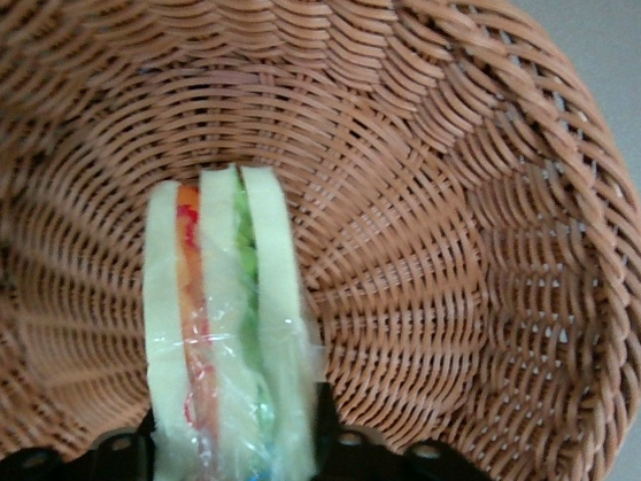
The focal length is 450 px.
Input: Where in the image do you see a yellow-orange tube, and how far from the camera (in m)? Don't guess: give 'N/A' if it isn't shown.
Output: N/A
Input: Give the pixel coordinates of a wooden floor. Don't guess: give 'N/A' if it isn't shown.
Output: N/A
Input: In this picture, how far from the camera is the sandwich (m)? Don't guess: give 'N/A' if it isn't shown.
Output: Roughly 0.130 m
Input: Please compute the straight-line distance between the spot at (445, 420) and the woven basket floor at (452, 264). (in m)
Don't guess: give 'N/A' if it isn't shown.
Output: Roughly 0.077 m
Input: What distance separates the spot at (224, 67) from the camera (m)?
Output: Roughly 0.172 m
